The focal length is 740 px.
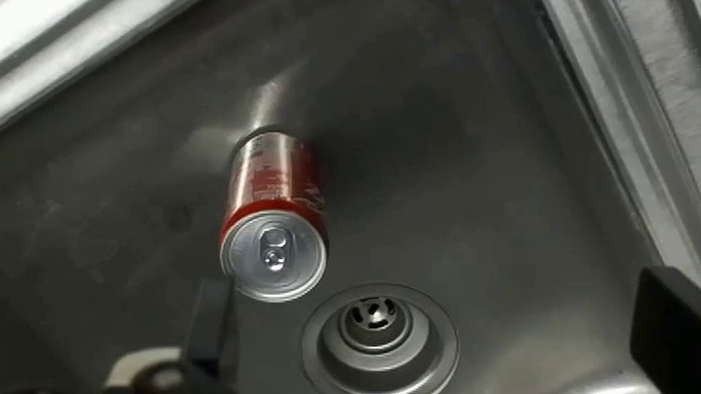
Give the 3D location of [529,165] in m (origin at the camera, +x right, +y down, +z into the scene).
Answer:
(0.107, -0.019, 0.461)

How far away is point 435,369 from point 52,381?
0.26 metres

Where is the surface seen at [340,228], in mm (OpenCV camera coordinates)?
(-7, 20, 474)

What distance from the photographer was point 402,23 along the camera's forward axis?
0.42 metres

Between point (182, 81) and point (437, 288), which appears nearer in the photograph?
point (182, 81)

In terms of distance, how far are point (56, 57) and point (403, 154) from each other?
0.22m

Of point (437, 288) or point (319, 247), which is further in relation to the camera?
point (437, 288)

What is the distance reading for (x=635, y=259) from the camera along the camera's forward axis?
1.265 ft

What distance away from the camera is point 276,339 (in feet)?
1.67

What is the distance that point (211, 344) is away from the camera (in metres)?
0.12

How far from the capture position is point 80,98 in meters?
0.42

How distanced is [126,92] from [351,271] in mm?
182

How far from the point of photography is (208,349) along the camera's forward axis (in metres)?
0.12

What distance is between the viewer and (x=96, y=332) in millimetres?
488

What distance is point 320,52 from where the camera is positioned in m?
0.42

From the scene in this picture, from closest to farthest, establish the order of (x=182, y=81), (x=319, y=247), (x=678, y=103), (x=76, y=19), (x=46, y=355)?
1. (x=76, y=19)
2. (x=678, y=103)
3. (x=319, y=247)
4. (x=182, y=81)
5. (x=46, y=355)

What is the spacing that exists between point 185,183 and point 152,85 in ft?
0.21

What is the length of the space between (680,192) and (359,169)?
185mm

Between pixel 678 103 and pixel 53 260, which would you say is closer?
pixel 678 103

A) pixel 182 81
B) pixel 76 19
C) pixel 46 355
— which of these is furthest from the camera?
pixel 46 355

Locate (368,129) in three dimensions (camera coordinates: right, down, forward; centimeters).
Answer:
(1.0, -4.0, 44.6)

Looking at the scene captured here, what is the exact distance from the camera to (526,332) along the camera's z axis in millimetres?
514

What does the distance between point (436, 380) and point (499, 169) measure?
166mm
